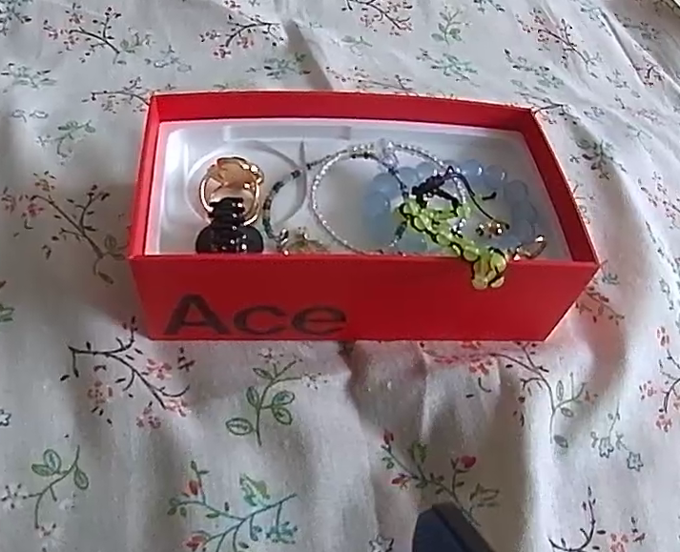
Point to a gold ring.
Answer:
[228,188]

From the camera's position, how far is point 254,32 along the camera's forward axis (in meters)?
0.390

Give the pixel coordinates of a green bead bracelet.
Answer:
[474,257]

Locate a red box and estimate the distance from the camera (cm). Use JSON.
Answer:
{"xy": [379, 310], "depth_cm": 22.7}

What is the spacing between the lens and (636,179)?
13.64 inches

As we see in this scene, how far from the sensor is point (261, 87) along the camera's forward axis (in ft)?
1.126

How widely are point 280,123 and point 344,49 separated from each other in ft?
0.552

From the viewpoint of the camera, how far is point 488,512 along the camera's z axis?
202mm

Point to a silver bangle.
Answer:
(345, 195)

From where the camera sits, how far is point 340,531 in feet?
0.654

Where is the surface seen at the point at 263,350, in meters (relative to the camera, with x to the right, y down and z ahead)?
(-0.031, 0.030, 0.238)

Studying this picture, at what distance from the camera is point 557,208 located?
0.245 metres

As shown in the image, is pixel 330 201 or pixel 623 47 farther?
pixel 623 47

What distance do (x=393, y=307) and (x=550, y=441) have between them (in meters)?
0.087

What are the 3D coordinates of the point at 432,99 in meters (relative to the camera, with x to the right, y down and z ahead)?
(0.045, -0.080, 0.259)

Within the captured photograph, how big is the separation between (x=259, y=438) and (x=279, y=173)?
11.2 cm

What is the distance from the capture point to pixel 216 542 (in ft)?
0.599

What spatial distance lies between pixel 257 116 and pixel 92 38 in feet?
0.685

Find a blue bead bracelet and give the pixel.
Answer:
[493, 195]

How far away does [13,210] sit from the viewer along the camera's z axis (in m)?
0.251

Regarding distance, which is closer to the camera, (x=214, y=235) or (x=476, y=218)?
(x=214, y=235)

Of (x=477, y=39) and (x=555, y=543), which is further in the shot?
(x=477, y=39)
